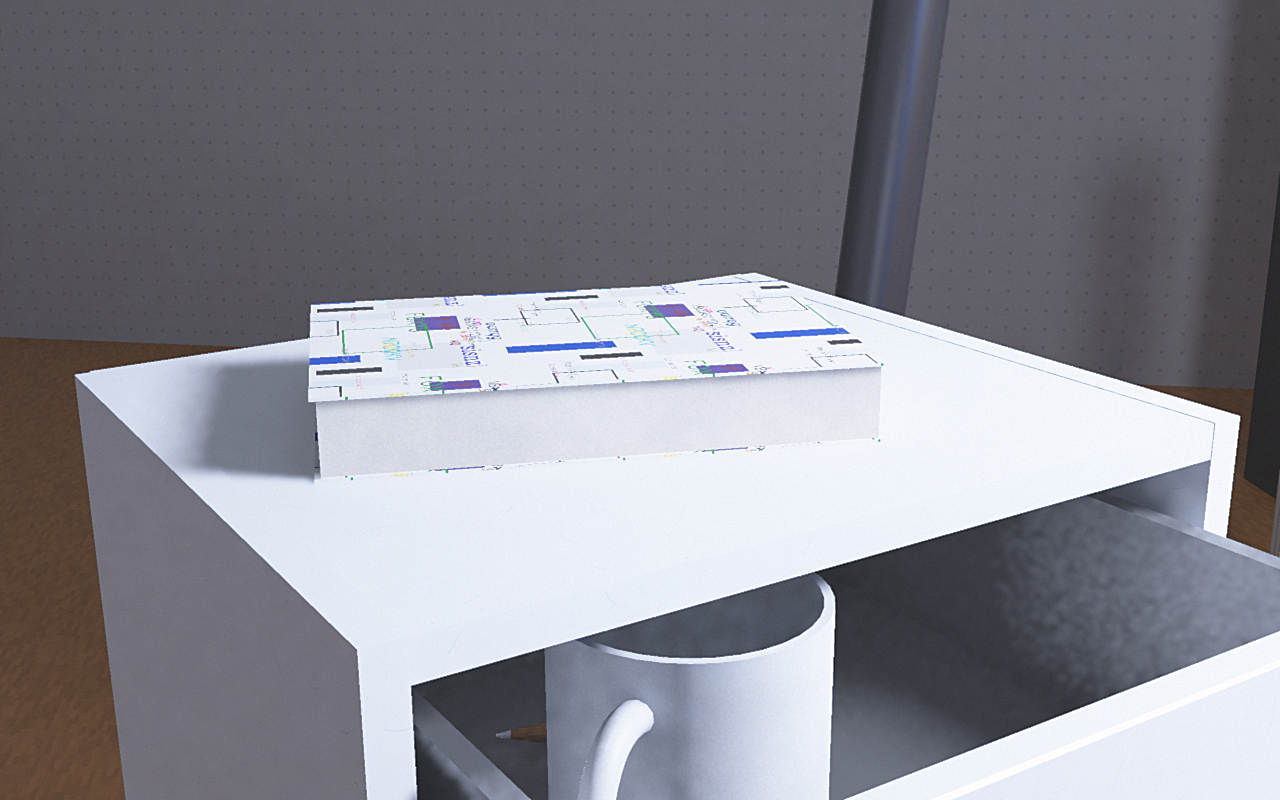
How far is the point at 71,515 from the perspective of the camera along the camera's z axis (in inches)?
133.69

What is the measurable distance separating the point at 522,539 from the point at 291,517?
0.229 ft

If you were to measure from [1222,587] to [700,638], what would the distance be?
0.569 feet

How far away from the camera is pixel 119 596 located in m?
0.573

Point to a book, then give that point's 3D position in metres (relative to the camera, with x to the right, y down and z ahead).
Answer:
[582, 379], at (-0.018, -0.006, 0.472)

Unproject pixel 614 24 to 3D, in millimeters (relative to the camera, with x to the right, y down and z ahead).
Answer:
(-72, -1061, 4285)

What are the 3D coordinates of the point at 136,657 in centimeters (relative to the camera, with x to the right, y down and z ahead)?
(-18.8, 9.6, 56.5)

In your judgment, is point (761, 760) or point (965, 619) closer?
point (761, 760)

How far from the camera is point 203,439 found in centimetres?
50.3

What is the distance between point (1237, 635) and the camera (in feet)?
1.635

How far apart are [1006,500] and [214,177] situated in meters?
4.453

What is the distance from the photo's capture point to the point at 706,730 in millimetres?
411

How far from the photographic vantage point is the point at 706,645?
1.620 ft

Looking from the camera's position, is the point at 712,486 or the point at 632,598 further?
the point at 712,486

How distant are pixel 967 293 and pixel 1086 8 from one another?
32.83 inches

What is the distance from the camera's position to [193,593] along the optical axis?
47.6 centimetres

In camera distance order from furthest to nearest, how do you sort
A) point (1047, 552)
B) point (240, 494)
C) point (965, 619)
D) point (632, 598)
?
point (965, 619) → point (1047, 552) → point (240, 494) → point (632, 598)

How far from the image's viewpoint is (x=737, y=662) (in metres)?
0.407
